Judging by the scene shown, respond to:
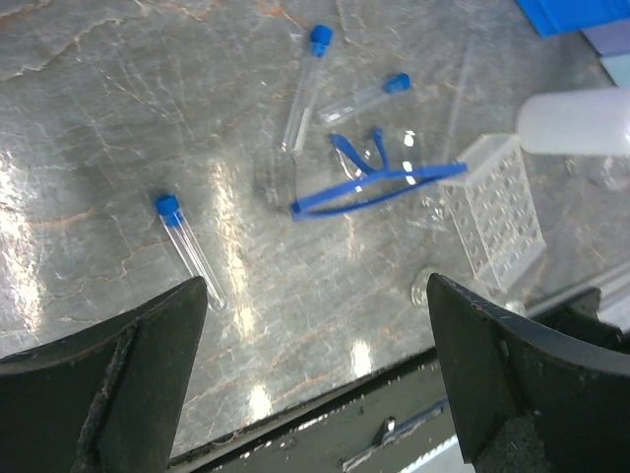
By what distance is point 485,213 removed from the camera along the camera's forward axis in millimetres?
350

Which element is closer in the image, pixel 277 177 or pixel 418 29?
pixel 277 177

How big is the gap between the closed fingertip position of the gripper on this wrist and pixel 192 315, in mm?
46

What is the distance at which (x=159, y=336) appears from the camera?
0.350 feet

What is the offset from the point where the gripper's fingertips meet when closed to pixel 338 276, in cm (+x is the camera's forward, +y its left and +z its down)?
(16.7, -1.6, 1.3)

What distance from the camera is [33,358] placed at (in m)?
0.07

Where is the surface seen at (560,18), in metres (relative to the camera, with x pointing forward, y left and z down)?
(0.352, -0.221, -0.202)

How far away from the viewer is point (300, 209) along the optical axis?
234mm

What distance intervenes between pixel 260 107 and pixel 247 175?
1.78 inches

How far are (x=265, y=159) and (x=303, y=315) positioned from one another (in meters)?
0.13

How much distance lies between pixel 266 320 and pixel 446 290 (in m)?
0.19

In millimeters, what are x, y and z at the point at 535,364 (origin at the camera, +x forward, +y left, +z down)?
(75, -42, 25)

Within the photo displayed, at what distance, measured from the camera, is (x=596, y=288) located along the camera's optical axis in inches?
21.72

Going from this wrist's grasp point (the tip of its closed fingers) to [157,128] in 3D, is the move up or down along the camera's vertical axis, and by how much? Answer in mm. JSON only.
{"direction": "up", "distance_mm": 83}

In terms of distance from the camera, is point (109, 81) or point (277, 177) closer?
point (109, 81)

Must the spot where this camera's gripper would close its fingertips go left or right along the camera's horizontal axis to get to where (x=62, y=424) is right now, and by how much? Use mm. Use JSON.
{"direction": "left", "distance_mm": 44}

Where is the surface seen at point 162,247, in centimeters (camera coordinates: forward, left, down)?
(24.1, 9.9, 0.6)

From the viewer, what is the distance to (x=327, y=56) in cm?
27.0

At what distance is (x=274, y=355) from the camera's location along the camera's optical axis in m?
0.30

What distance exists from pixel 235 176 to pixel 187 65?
0.235 ft

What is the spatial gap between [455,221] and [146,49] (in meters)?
0.29

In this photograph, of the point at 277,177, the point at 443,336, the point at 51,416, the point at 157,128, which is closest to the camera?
the point at 51,416

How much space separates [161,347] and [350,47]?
249 millimetres

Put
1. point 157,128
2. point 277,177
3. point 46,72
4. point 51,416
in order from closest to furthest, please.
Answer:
point 51,416 → point 46,72 → point 157,128 → point 277,177

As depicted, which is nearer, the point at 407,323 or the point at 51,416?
the point at 51,416

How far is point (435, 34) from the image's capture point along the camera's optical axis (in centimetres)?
31.5

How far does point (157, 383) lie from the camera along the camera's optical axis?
0.346 ft
